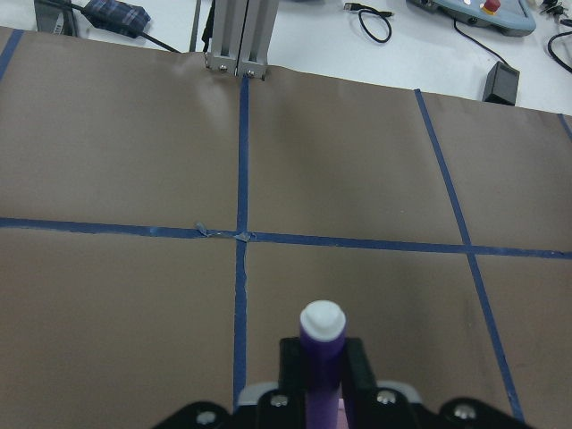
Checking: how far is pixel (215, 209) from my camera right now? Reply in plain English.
From where the picture was taken, pixel (215, 209) is about 39 cm away.
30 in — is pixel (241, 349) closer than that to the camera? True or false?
true
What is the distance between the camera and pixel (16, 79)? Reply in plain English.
The distance between the lens and pixel (16, 79) is 41 cm.
